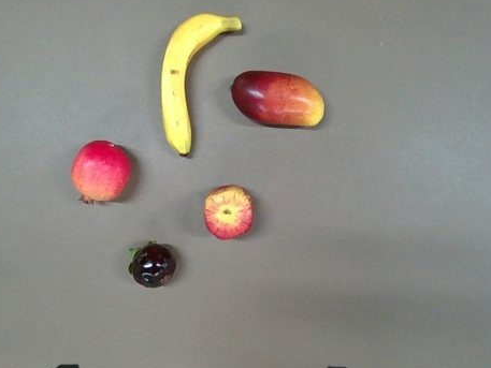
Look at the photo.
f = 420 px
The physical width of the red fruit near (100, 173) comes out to 0.069 meters.
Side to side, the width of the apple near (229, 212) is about 0.061 meters.
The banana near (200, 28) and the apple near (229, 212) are 0.240 meters apart.
